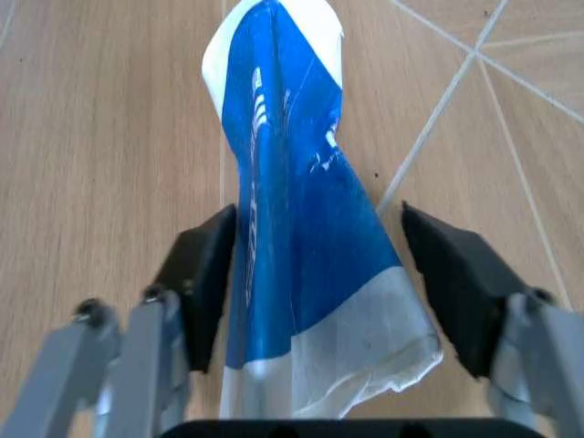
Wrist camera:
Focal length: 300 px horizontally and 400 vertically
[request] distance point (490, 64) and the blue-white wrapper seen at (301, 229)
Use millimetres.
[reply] Around 137 millimetres, point to point.
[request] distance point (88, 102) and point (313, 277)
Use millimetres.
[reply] Around 154 millimetres, point to point.
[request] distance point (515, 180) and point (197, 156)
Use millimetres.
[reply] Around 162 millimetres, point to point.
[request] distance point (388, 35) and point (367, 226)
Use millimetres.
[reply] Around 109 millimetres, point to point.
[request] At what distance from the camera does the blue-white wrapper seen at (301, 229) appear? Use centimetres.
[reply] The blue-white wrapper seen at (301, 229) sits about 12.8 centimetres away.
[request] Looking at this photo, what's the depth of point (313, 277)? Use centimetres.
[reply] Its depth is about 12.0 centimetres.
